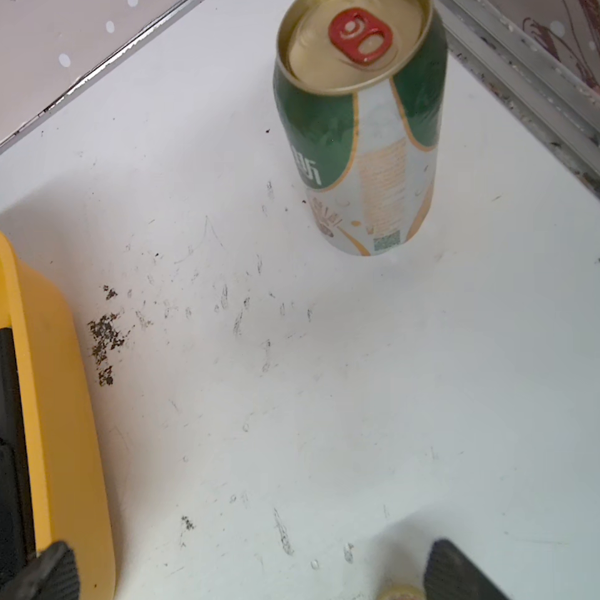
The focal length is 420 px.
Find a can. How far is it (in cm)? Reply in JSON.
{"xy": [360, 65], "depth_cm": 14.5}
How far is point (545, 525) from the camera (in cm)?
18.5
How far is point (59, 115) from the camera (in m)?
0.370
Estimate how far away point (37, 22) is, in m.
0.358
